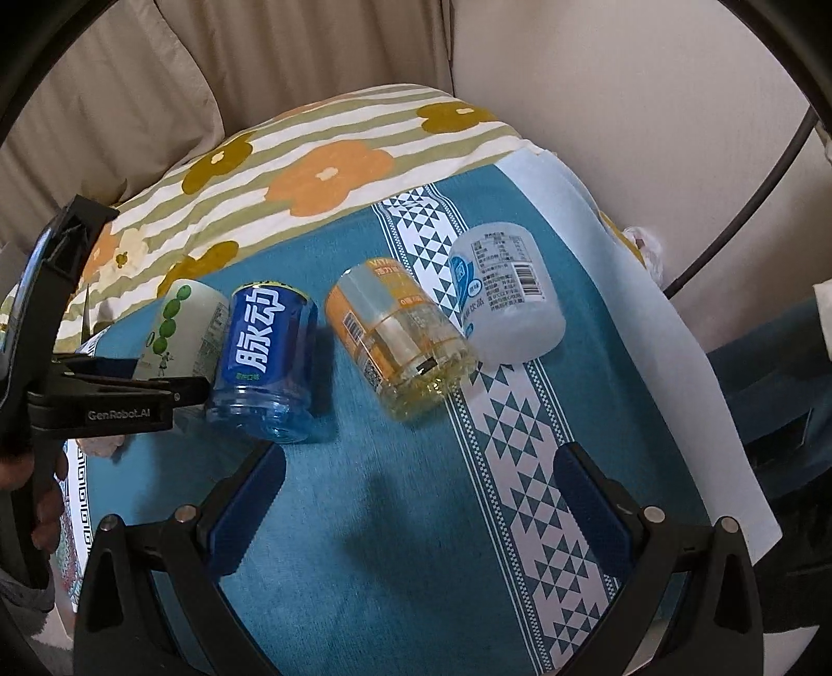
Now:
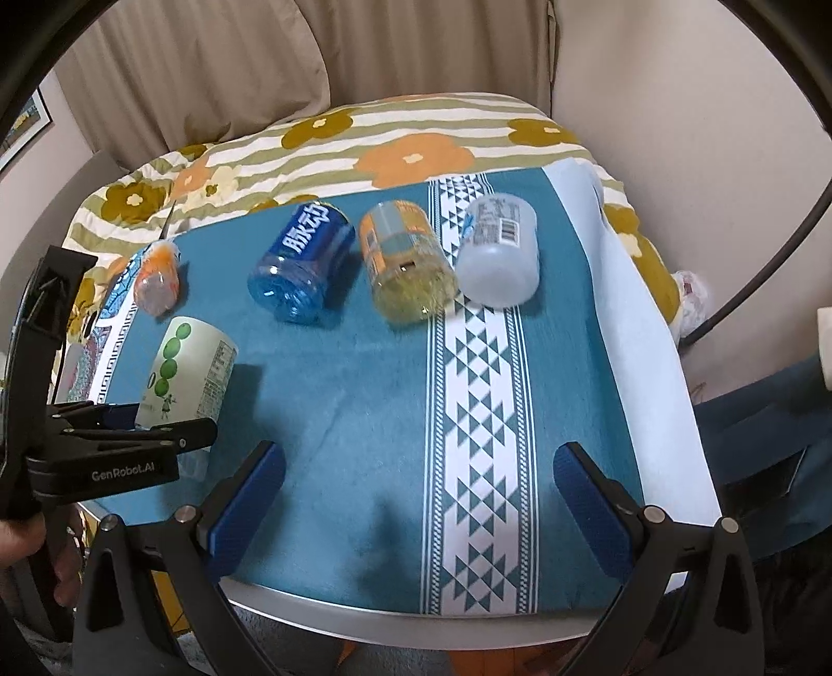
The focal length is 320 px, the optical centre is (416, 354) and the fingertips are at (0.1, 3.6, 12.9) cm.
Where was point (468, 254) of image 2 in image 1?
[486, 320]
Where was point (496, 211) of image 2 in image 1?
[502, 253]
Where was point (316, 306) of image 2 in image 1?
[307, 426]
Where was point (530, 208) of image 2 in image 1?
[527, 233]
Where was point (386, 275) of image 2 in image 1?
[400, 385]
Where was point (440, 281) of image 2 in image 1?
[459, 362]
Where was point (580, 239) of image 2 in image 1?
[567, 244]
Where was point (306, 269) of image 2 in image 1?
[280, 393]
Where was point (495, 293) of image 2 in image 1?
[519, 353]
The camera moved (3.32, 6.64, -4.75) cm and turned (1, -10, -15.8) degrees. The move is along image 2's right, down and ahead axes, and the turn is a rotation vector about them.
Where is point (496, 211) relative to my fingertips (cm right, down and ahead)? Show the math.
In image 1: (502, 253)
Lens distortion: small
Without the rotation = (502, 253) rotated by (-1, 10, 15.8) degrees = (590, 289)
Shift in x = 590 - 496 = 94 px
Pixels from centre = 590 - 416 = 174 px
Depth = (focal length * move right - pixels from centre * move ahead) / shift = (320 * 3.32 - 174 * (-4.75)) / 94 = (1062.4 - (-826.5)) / 94 = 1888.9 / 94 = 20.1 cm
Right of the camera ≈ 5.5 cm
Down from the camera ≈ -9.9 cm
Offset = (right, down, depth) - fingertips = (5.5, -9.9, 20.1) - (0.1, 3.6, 12.9) = (5.4, -13.5, 7.2) cm
Is that point where the fingertips would close? no
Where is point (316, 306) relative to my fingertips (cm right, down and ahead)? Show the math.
In image 1: (307, 426)
Lens distortion: small
Without the rotation = (307, 426) rotated by (-1, 10, 15.8) degrees = (350, 405)
Shift in y = 405 - 306 = 99 px
Pixels from centre = 405 - 354 = 51 px
Depth = (focal length * move down - pixels from centre * move ahead) / shift = (320 * 6.64 - 51 * (-4.75)) / 99 = (2124.8 - (-242.25)) / 99 = 2367.05 / 99 = 23.9 cm
Right of the camera ≈ -7.8 cm
Down from the camera ≈ -3.8 cm
Offset = (right, down, depth) - fingertips = (-7.8, -3.8, 23.9) - (0.1, 3.6, 12.9) = (-7.9, -7.4, 11.0) cm
Is that point where the fingertips would close? no
